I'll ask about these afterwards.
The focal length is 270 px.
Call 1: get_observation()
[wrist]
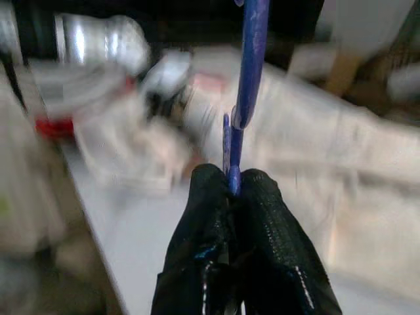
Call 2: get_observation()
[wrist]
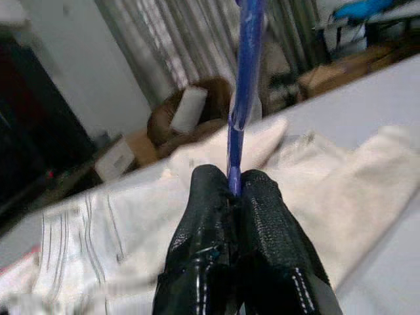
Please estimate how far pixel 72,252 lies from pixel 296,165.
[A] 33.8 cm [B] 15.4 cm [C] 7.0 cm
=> A
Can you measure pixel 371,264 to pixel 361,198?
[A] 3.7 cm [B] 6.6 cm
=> B
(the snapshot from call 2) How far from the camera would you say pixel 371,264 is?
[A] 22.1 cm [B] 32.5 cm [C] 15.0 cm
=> A
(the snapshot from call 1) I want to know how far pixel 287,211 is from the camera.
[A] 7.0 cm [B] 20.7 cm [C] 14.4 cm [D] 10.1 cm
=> A
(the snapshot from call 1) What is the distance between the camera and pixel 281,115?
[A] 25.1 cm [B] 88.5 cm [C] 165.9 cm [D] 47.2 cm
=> D
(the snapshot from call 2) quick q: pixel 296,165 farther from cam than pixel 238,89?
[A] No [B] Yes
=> B
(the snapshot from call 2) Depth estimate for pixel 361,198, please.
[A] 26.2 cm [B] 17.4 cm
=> A
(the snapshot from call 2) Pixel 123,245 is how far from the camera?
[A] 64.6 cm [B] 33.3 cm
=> B
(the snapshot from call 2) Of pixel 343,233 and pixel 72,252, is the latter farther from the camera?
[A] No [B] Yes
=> B
